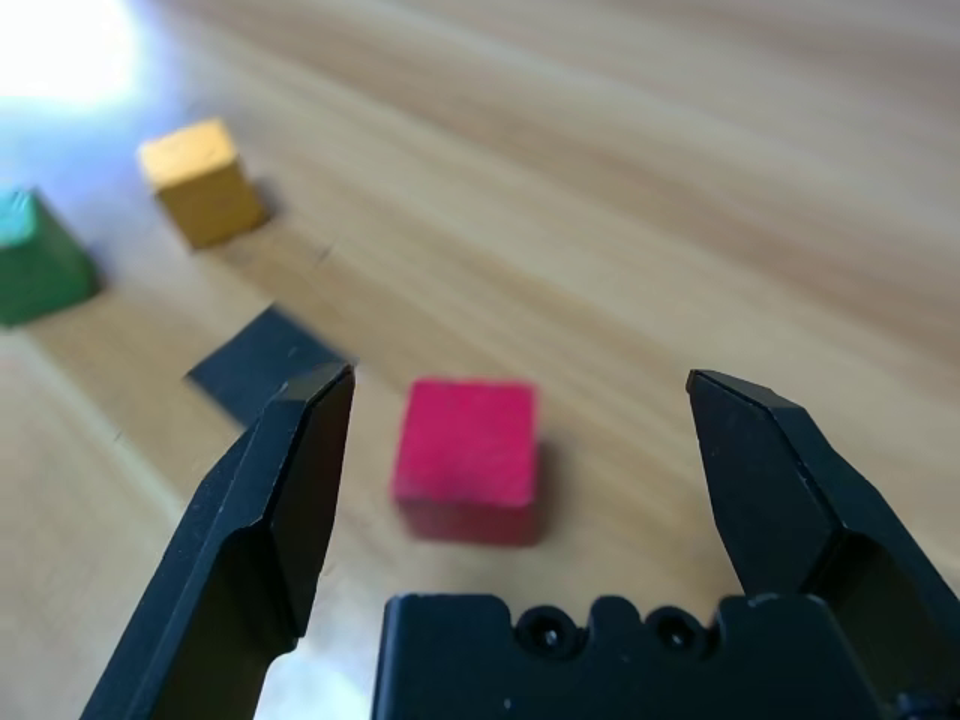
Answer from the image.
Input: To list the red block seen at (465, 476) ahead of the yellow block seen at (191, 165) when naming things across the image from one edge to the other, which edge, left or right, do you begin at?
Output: right
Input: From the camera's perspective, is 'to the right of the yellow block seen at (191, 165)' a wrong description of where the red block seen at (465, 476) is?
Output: no
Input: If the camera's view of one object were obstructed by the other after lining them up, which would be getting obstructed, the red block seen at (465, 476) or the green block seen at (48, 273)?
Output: the green block
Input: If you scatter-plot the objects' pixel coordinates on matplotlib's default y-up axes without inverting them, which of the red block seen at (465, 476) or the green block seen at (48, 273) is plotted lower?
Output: the green block
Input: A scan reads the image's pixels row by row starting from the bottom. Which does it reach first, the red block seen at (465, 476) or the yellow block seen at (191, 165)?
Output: the red block
